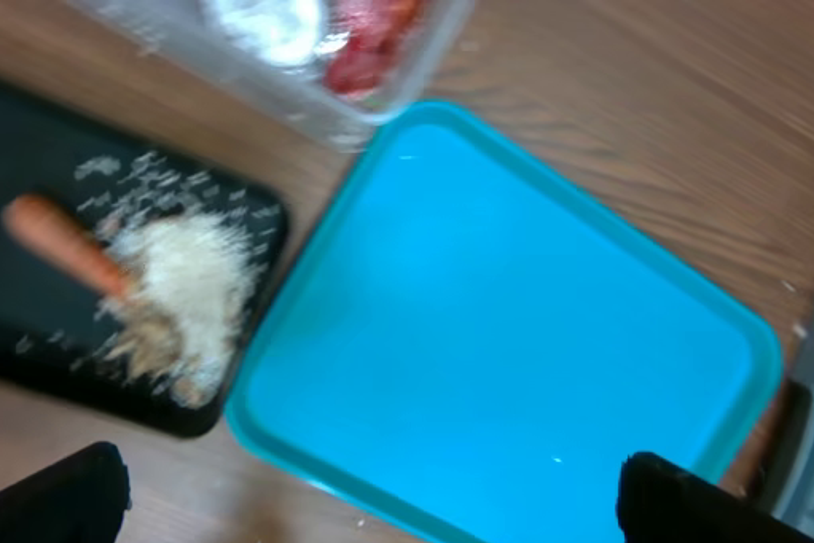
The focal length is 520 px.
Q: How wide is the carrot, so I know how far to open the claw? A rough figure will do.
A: approximately 3 centimeters
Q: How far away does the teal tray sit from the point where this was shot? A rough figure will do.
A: approximately 42 centimeters
